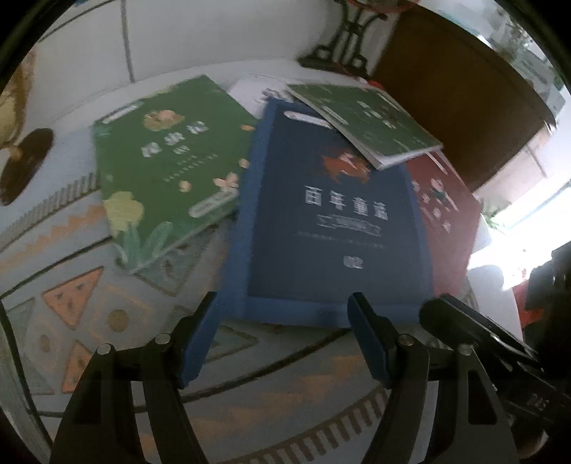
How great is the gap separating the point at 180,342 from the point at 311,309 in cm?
8.1

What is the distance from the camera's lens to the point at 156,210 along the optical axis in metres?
0.147

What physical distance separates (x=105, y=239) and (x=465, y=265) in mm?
355

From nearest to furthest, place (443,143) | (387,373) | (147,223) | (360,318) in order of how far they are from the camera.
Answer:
(387,373)
(360,318)
(147,223)
(443,143)

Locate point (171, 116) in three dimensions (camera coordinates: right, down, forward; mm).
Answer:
(-121, -132, 190)

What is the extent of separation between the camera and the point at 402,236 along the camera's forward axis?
16.7 cm

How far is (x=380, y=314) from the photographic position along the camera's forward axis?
13.5cm

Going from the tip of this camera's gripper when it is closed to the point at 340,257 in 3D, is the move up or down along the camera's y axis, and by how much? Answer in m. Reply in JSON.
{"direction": "up", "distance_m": 0.021}

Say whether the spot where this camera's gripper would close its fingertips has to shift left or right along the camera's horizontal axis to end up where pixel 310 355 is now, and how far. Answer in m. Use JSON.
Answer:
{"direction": "right", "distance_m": 0.019}

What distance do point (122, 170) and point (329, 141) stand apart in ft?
0.658

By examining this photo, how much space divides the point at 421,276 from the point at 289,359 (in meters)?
0.124

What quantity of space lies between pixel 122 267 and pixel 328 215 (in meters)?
0.160

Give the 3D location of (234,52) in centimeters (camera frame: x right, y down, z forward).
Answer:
(-8.4, -32.0, 27.3)

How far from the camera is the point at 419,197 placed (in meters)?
0.204

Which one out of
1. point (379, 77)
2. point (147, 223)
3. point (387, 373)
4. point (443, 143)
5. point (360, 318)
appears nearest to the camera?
point (387, 373)

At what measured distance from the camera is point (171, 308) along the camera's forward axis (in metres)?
0.129

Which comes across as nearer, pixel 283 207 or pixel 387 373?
pixel 387 373

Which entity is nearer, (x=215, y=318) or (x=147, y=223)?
(x=215, y=318)

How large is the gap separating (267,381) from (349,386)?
2.40 inches

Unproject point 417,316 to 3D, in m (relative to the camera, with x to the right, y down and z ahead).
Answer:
(0.104, 0.060, 0.139)

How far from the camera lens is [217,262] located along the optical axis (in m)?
0.149

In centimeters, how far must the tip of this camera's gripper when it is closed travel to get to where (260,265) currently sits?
2.3

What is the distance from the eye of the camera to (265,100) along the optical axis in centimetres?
22.8

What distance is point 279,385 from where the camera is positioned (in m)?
0.123

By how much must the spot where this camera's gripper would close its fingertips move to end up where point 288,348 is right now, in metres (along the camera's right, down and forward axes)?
(0.004, 0.039, 0.004)

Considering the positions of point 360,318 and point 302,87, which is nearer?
point 360,318

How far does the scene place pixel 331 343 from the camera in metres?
0.141
